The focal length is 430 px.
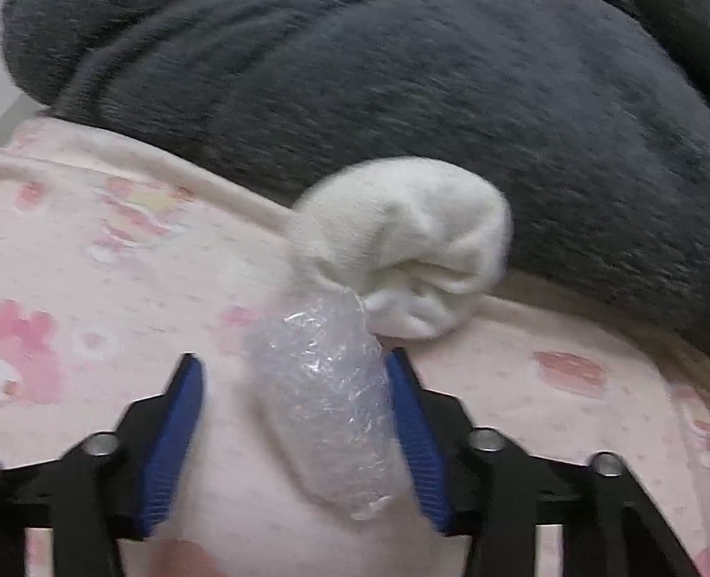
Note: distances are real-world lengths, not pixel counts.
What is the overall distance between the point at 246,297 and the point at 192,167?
0.076 m

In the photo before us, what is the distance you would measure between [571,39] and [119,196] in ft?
0.717

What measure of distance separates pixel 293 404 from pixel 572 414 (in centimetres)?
9.2

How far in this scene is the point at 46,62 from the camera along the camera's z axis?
20.2 centimetres

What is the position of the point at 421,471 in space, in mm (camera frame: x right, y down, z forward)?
(15, 39, 86)

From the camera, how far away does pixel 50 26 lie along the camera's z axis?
0.183 meters

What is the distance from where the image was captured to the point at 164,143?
194 millimetres

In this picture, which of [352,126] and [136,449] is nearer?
[136,449]

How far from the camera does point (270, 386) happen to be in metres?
0.114

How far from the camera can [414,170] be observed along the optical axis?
11.7 centimetres

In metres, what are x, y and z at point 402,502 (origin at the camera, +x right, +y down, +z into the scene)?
(0.016, 0.062, 0.115)

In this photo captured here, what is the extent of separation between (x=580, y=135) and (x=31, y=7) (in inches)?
12.63

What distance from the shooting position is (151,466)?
71 mm

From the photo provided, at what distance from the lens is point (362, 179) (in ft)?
0.380

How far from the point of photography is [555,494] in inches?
2.77

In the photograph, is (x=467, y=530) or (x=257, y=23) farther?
(x=257, y=23)

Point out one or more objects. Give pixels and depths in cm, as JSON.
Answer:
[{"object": "rolled white sock", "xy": [406, 244], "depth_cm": 11.6}, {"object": "dark grey fleece blanket", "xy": [435, 69], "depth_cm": 13.8}]

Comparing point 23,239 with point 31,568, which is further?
point 23,239
